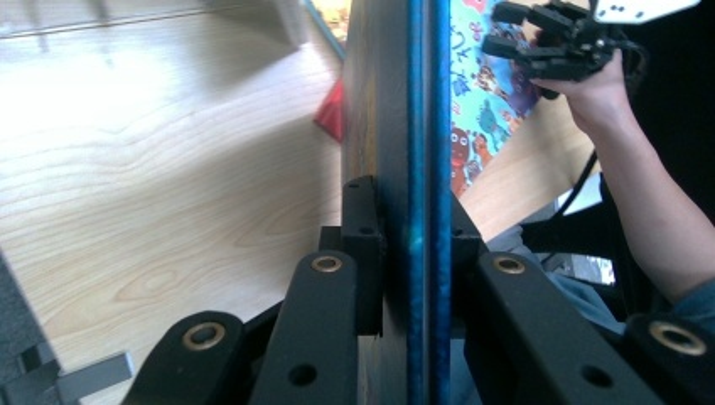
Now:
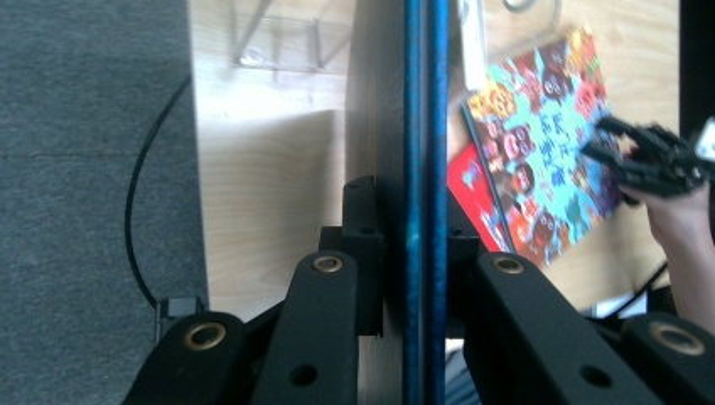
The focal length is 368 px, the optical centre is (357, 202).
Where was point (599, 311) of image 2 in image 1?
[543, 214]
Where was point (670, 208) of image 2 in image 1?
[584, 89]
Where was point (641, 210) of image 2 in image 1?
[561, 99]
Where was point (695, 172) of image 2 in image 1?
[599, 42]
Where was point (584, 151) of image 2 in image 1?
[484, 48]
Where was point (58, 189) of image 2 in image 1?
out of view
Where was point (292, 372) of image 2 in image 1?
on the gripper
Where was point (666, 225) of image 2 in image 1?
[584, 109]
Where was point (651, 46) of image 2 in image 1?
out of view
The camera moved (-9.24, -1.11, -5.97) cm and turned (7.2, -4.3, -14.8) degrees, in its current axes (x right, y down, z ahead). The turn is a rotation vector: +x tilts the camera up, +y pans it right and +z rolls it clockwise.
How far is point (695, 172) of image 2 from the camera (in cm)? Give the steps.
In image 1: (599, 42)
Lens distortion: small
With the camera's turn undone = (599, 42) rotated by (-7.2, 4.3, 14.8) degrees = (659, 157)
Parallax in x = 659 - 695 = -36 px
Pixels from centre = 659 - 357 = 302 px
Depth = (focal length * move right - pixels from centre * move ahead) / parallax = (368 * (-9.24) - 302 * (-5.97)) / (-36) = (-3400.32 - (-1802.94)) / (-36) = -1597.38 / (-36) = 44.4 cm
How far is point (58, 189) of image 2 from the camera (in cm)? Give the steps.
In image 1: out of view, so can't triangulate
Depth by eye ~ 79.7 cm
